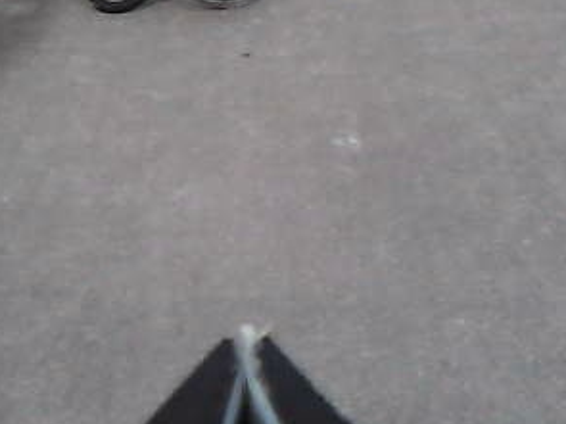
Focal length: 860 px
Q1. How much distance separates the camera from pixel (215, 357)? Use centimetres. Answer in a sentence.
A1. Pixel (215, 357) sits 11.7cm from the camera.

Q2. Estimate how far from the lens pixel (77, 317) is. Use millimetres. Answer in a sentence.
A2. From the viewpoint of this photo, pixel (77, 317) is 310mm away.

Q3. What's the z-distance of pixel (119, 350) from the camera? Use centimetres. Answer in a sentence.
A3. From the lens, pixel (119, 350) is about 29.7cm away.

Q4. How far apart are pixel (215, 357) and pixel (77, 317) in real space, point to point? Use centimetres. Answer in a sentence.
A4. distance from pixel (215, 357) to pixel (77, 317) is roughly 20.5cm

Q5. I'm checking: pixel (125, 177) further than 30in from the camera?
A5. no

